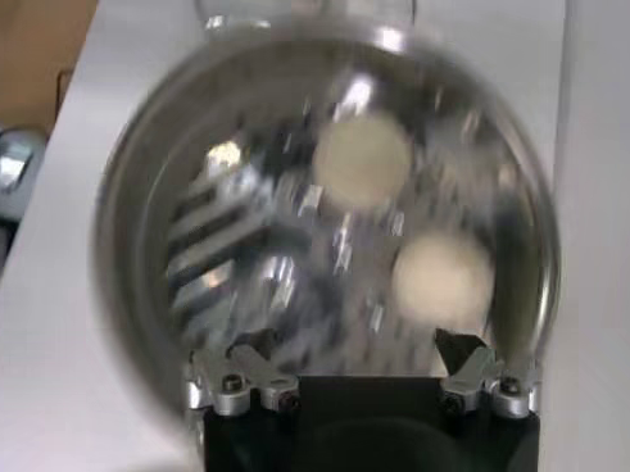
Estimate the camera's range to the spot at pixel (479, 239).
Close to 307 millimetres.
which is nearer, the spot at pixel (128, 112) or the spot at pixel (399, 422)
I'd say the spot at pixel (399, 422).
what is distance of the spot at pixel (35, 71) to the camera
Its depth is about 1229 millimetres.
which one is more distant the spot at pixel (69, 62) or the spot at pixel (510, 271)
The farther one is the spot at pixel (69, 62).
Estimate how far from the lens the spot at pixel (497, 137) is.
Around 303 millimetres.
how far apart the spot at pixel (497, 137) and the spot at pixel (35, 71)
Best guess: 1368 millimetres.
Roughly how far is the spot at pixel (69, 62) from the spot at pixel (510, 271) in the actual scene?
It's about 1374 millimetres.
